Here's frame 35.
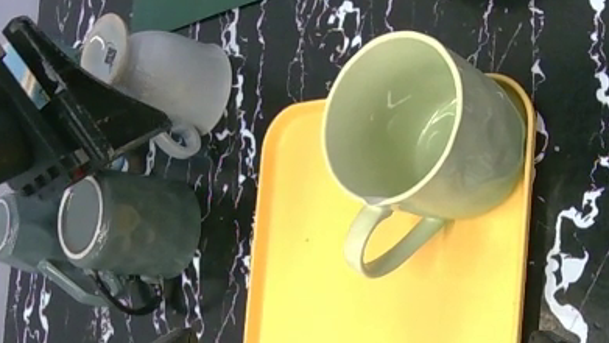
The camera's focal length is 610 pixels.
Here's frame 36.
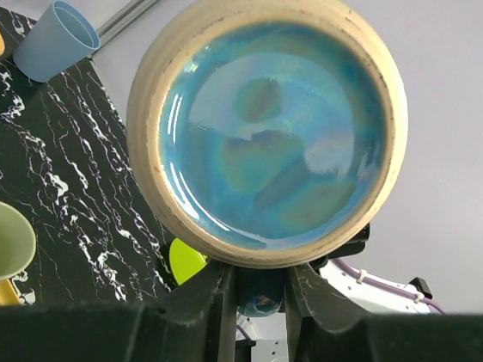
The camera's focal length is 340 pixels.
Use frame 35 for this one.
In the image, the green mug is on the right.
